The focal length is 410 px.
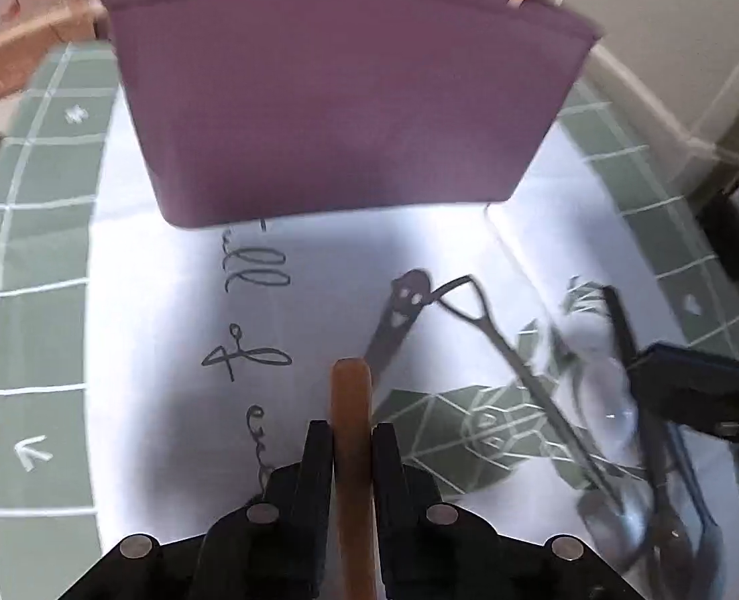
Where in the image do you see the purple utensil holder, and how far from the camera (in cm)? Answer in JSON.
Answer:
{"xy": [341, 94], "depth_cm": 13.2}

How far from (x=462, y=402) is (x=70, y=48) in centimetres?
34.5

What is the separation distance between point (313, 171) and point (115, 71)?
190mm

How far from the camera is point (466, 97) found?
0.145 m

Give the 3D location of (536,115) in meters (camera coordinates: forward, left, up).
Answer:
(0.161, -0.075, 0.083)

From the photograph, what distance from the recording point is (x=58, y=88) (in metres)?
0.185

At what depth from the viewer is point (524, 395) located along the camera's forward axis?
0.159 metres

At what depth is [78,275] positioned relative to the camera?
14.5 centimetres

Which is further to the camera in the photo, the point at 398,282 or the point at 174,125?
the point at 398,282

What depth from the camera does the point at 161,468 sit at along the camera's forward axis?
11.9 cm

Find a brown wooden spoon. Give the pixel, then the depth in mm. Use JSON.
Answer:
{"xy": [358, 550], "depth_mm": 109}

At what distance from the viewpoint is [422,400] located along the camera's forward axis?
150mm

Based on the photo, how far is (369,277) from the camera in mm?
173

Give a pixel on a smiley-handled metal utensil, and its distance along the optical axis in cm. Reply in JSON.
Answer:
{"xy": [402, 318], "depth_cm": 16.6}

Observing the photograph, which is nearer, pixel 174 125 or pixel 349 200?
pixel 174 125

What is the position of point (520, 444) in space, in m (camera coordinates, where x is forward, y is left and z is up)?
(0.147, -0.060, -0.056)

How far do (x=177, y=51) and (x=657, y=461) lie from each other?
254 mm

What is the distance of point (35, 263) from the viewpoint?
14.0cm

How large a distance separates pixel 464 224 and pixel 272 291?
0.100 meters

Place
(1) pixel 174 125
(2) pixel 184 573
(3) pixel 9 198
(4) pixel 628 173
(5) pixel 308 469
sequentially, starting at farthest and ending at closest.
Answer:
(4) pixel 628 173 > (3) pixel 9 198 > (1) pixel 174 125 > (5) pixel 308 469 > (2) pixel 184 573
